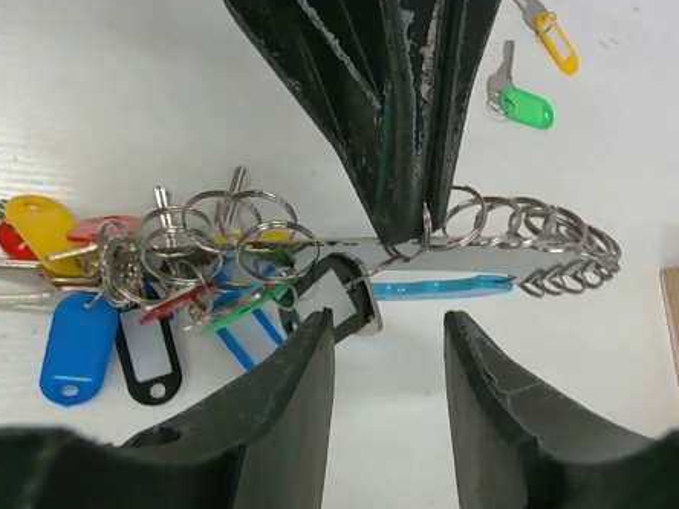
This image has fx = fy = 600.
To get rid of the blue tag at x=83, y=332 with a single half-width crop, which side should I cut away, left or right? left
In which direction, right or left, would the blue tag at x=83, y=332 travel across the frame if it were taken away from the middle? left
